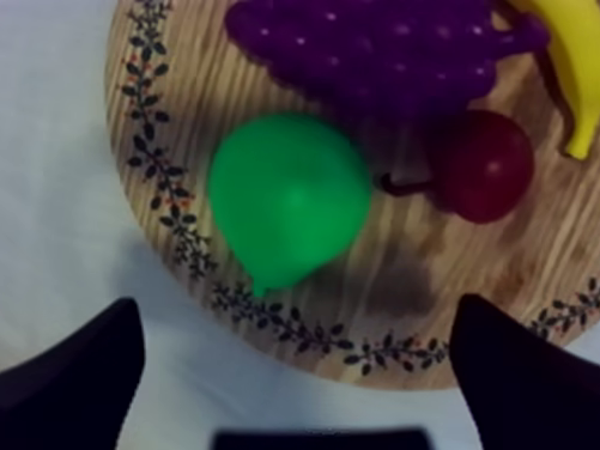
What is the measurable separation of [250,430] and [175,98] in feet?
0.694

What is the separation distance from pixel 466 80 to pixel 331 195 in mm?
71

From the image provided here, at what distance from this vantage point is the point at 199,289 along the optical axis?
24.4cm

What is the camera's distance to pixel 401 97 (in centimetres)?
17.3

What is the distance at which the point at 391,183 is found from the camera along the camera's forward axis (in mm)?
215

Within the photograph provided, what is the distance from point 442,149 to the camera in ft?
0.628

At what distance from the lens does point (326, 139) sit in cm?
17.5

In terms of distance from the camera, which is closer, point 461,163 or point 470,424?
point 461,163

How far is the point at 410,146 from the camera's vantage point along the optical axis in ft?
0.739

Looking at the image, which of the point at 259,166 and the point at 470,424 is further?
the point at 470,424

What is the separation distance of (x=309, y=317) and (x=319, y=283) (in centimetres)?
2.0

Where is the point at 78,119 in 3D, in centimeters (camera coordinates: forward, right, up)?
(23.3, -12.4, 6.0)

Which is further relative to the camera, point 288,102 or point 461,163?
point 288,102

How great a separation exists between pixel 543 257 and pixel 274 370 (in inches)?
6.71

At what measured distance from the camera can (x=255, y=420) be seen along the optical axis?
0.284 meters

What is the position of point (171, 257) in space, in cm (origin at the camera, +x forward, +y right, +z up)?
(24.0, -6.8, -1.7)

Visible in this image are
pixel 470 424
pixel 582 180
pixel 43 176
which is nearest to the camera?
pixel 582 180

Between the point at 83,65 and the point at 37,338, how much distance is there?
0.190m

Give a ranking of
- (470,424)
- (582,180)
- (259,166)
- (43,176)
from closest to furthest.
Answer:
1. (259,166)
2. (582,180)
3. (43,176)
4. (470,424)

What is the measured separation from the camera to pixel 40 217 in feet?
0.832

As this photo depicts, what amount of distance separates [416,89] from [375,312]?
0.126 m

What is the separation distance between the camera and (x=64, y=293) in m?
0.268

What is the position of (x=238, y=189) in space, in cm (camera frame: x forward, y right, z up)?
(17.7, -2.3, 1.4)
